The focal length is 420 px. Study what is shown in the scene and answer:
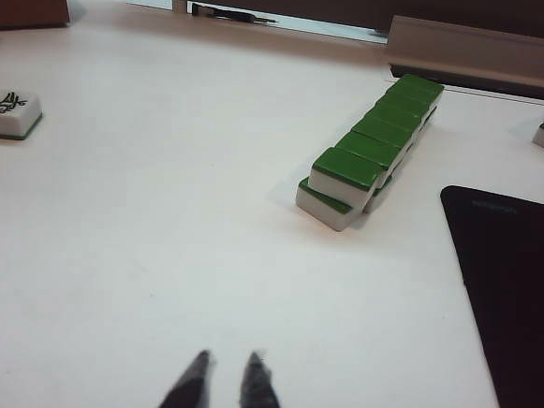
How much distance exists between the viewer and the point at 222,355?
22.3cm

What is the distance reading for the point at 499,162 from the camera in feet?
1.398

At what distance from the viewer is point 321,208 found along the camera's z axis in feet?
1.025

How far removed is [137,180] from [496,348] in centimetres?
26.6

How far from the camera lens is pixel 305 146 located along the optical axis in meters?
0.401

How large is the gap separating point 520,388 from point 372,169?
0.156 meters

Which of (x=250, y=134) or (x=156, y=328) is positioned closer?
(x=156, y=328)

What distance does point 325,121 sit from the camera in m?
0.447

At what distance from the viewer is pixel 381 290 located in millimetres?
272

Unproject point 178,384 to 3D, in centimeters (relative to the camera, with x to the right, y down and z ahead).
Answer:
(-4.4, 8.4, 19.9)

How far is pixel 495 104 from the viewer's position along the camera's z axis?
0.543m

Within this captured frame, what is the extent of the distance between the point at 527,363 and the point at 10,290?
29.1cm

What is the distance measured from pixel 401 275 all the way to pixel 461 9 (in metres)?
0.508

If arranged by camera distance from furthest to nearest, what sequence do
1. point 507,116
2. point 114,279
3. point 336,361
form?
point 507,116 > point 114,279 > point 336,361

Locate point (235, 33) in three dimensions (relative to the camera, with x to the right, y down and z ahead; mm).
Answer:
(-54, -252, 627)

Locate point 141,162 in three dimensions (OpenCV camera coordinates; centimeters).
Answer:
(-10.6, -3.4, 34.6)

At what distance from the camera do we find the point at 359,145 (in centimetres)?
32.7

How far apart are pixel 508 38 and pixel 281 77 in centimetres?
35.2

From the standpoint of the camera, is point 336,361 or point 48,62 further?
point 48,62

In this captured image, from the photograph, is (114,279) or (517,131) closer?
(114,279)

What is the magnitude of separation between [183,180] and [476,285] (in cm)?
22.4

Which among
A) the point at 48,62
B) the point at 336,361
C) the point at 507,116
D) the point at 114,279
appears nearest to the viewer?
the point at 336,361

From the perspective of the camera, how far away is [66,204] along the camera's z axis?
0.971 ft
